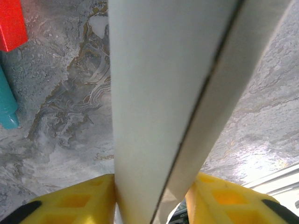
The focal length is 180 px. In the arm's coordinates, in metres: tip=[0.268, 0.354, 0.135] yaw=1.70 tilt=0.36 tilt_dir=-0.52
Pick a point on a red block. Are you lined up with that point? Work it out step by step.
Red block: at (10, 24)
Going straight down, the gripper lands at: (176, 69)
Gap right in the picture ≈ -0.146 m
Gap up in the picture ≈ 0.044 m
Picture right, in the arm's axes = (cos(yaw), sin(yaw)) = (cos(1.70), sin(1.70)) = (-0.129, 0.992)
Picture up, in the arm's axes = (-sin(yaw), cos(yaw)) = (-0.992, -0.129)
Move = gap right × picture right + gap up × picture up = -0.146 × (-0.129, 0.992) + 0.044 × (-0.992, -0.129) = (-0.025, -0.151) m
Target = tip + move = (0.268, 0.354) + (-0.025, -0.151) = (0.243, 0.203) m
Length of the move = √((-0.025)² + (-0.151)²) = 0.153 m
Lined up (within 0.02 m)? 0.153 ≥ 0.02, so no
